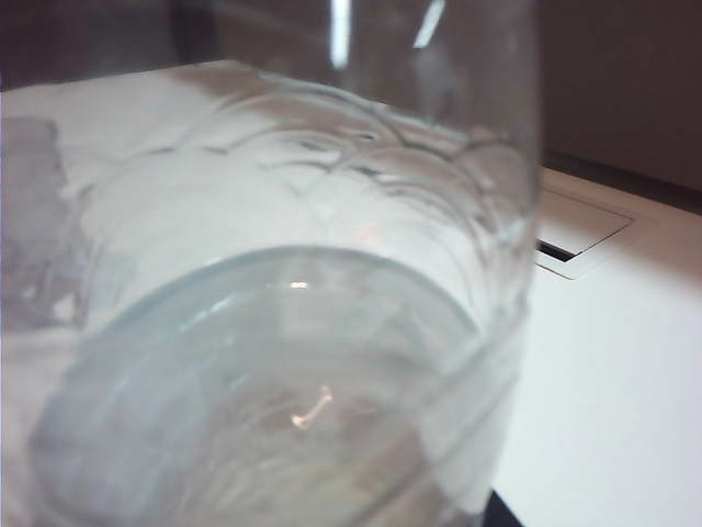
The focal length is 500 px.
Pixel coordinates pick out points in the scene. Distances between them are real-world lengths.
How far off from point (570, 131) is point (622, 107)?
49 millimetres

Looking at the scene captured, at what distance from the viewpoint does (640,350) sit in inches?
10.04

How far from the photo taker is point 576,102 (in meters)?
0.415

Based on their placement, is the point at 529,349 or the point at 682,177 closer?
the point at 529,349

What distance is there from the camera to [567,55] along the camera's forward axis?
40.5 cm

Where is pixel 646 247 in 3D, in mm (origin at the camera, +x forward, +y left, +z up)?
(341, -197, 10)

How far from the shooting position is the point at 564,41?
402 millimetres

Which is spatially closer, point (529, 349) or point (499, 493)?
point (499, 493)

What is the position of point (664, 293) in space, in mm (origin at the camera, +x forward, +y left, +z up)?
(296, -181, -19)

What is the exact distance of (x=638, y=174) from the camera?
1.339 feet

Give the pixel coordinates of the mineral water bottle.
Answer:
(308, 331)

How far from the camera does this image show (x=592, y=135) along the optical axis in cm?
41.5

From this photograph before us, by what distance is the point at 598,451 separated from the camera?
205 mm

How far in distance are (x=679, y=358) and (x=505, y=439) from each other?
0.355 feet

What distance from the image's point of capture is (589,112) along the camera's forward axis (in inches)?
16.13

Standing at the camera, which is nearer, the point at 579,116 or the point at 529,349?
the point at 529,349

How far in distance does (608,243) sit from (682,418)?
15.7 cm
